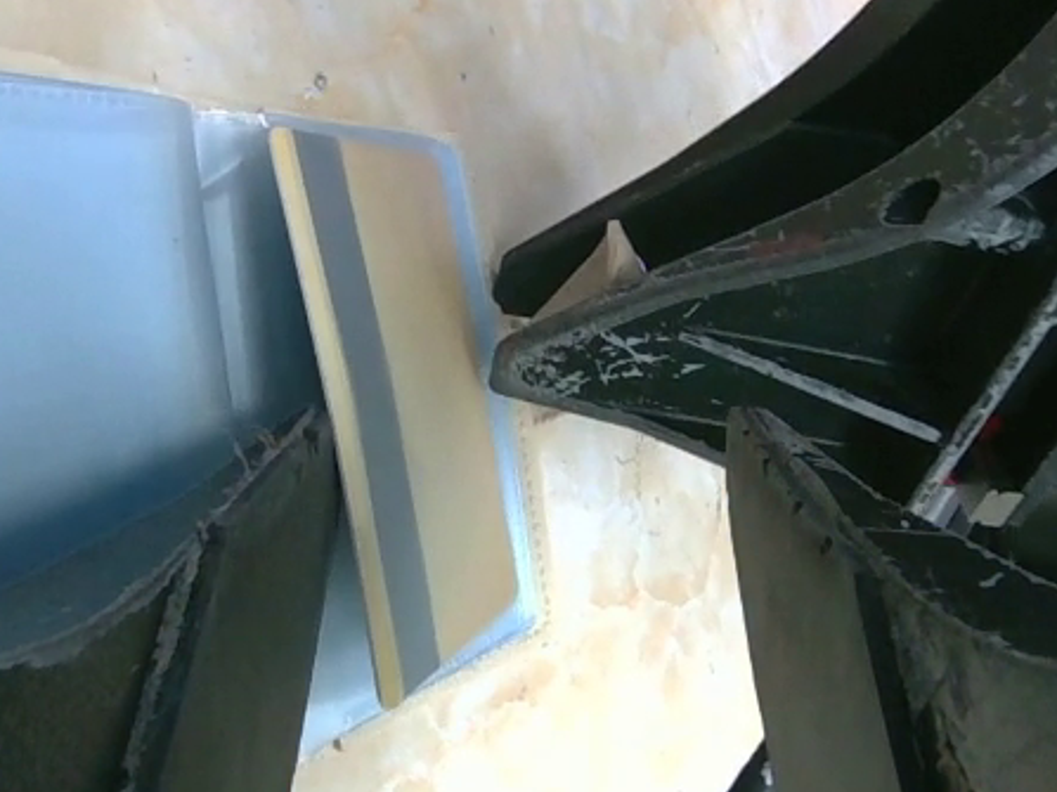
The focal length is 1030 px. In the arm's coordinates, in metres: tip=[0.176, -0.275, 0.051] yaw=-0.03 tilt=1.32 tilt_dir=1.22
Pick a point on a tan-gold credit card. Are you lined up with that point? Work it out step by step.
Tan-gold credit card: at (405, 403)
Going straight down, the gripper lands at: (404, 445)
Error right in the picture ≈ 0.001 m
Error up in the picture ≈ 0.007 m
Picture right, in the arm's axes = (cos(yaw), sin(yaw)) = (cos(-0.03), sin(-0.03)) = (1.000, -0.030)
Picture up, in the arm's axes = (-sin(yaw), cos(yaw)) = (0.030, 1.000)
Move = error right * picture right + error up * picture up = 0.001 * (1.000, -0.030) + 0.007 * (0.030, 1.000) = (0.001, 0.007) m
Goal = tip + move = (0.176, -0.275) + (0.001, 0.007) = (0.177, -0.268) m
Distance to move = sqrt(0.001^2 + 0.007^2) = 0.007 m
Lined up (within 0.02 m)? 0.007 < 0.02, so yes
